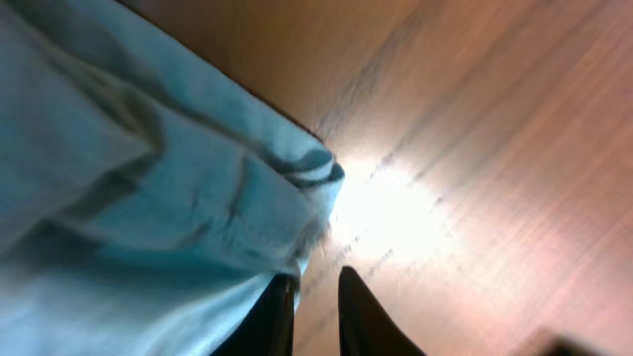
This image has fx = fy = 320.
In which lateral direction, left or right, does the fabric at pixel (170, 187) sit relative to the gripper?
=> left
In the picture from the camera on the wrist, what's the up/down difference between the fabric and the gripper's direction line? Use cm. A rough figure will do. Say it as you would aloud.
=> three centimetres up
